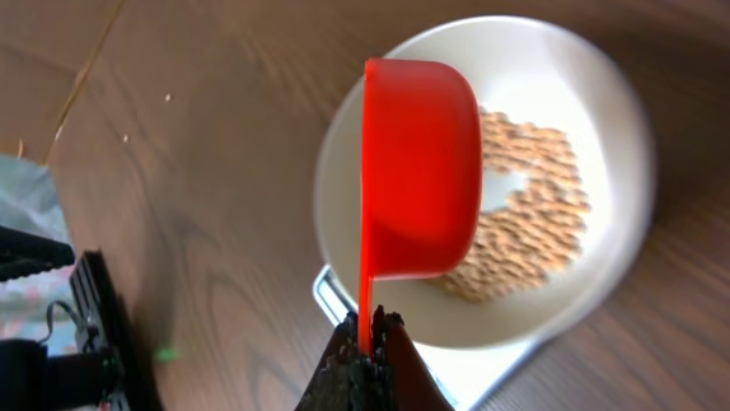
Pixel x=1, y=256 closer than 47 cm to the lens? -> yep
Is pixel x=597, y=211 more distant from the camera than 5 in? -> yep
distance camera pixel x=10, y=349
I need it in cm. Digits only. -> 41.5
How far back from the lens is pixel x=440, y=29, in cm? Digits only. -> 21.7
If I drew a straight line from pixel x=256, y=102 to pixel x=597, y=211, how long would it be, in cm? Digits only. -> 36.3
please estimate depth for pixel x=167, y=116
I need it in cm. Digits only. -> 56.8
